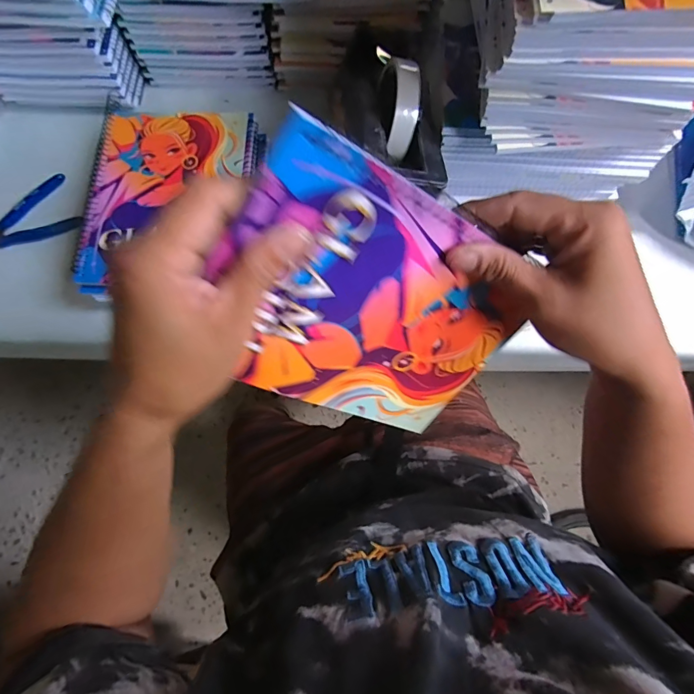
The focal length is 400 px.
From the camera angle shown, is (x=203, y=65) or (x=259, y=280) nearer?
(x=259, y=280)

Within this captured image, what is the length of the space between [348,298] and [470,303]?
0.077 meters

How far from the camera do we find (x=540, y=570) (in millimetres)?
242

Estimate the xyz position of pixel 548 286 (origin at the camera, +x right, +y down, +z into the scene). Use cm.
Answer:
(9.9, -3.0, 19.5)

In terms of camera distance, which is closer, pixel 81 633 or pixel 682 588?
pixel 81 633

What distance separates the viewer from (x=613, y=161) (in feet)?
1.183

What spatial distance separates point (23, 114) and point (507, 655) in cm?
70.8

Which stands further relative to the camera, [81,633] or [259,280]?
[81,633]

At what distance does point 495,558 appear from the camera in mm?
251

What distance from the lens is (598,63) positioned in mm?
259

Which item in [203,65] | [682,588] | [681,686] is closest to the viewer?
[681,686]

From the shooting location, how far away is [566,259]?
19.3 cm

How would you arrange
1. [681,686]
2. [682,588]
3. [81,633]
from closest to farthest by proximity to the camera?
[681,686], [81,633], [682,588]

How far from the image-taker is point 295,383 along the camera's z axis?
0.249m

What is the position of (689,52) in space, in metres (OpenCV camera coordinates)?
(0.216, -0.186, 0.250)

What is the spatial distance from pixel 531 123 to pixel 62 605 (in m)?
0.445

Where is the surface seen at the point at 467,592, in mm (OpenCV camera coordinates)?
(69, 142, 229)

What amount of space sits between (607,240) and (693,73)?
186mm

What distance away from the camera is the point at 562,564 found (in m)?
0.245

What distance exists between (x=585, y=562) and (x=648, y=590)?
0.043 metres

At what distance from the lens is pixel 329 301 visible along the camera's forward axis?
0.696 ft

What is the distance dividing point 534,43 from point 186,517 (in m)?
1.272

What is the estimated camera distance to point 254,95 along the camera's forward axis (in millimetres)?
497
